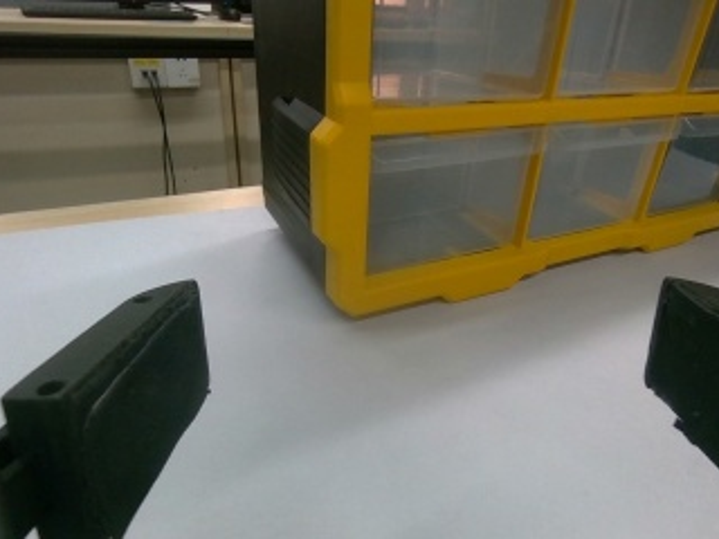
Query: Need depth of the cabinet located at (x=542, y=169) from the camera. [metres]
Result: About 0.307 m
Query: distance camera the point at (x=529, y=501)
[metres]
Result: About 0.188 m
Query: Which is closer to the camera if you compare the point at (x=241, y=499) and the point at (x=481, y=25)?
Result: The point at (x=241, y=499)
